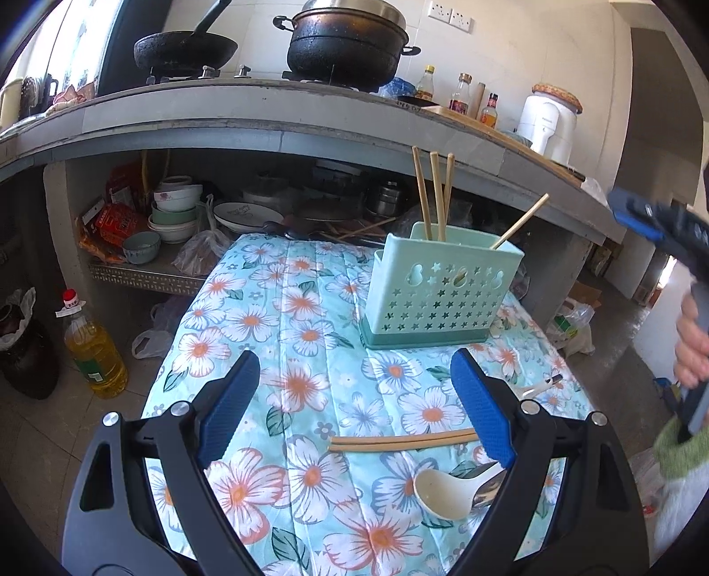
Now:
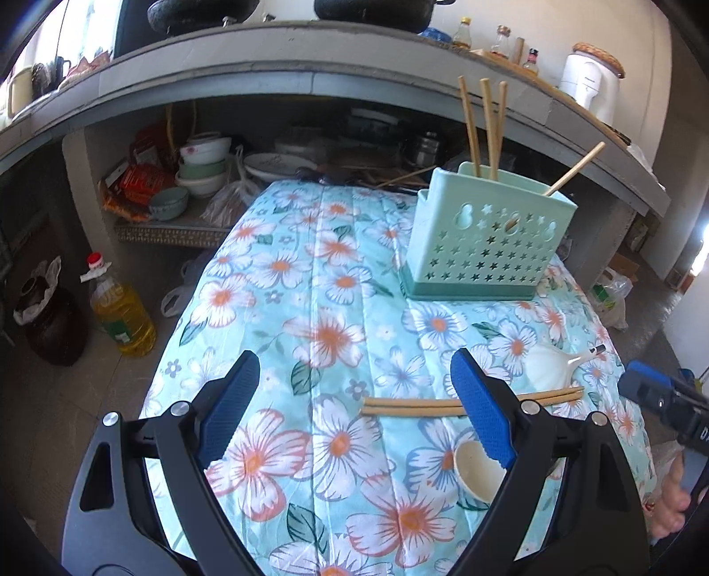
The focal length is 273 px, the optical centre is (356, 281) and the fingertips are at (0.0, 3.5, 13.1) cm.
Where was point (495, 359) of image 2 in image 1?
[448, 398]
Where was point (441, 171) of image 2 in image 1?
[393, 236]
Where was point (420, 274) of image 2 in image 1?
[377, 327]
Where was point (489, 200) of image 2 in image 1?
[438, 258]
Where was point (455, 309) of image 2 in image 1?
[410, 356]
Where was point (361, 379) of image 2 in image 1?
[327, 421]
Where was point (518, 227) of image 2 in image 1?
[466, 280]
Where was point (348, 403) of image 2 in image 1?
[317, 442]
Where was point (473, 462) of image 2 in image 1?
[433, 487]
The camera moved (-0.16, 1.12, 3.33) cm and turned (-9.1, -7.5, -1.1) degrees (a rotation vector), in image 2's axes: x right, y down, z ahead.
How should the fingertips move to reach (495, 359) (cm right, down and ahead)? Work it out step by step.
Same point in image 1: (448, 398)
Lens distortion: too large to triangulate
Depth ≈ 22.8 cm
Right of the camera ≈ 13.2 cm
Down from the camera ≈ 7.4 cm
From the fingertips = (right, down, depth) - fingertips = (13.2, 7.4, 22.8) - (0.0, 3.5, 13.1) = (13.2, 3.9, 9.7) cm
Would the fingertips close on that exact spot? no
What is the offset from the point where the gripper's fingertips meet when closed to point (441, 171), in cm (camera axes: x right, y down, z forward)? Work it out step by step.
Same point in image 1: (393, 236)
Lens distortion: too large to triangulate
Depth ≈ 20.7 cm
Right of the camera ≈ 7.1 cm
Down from the camera ≈ -9.2 cm
From the fingertips = (right, down, depth) - fingertips = (7.1, -9.2, 20.7) - (0.0, 3.5, 13.1) = (7.1, -12.7, 7.6) cm
Would the fingertips close on that exact spot? no
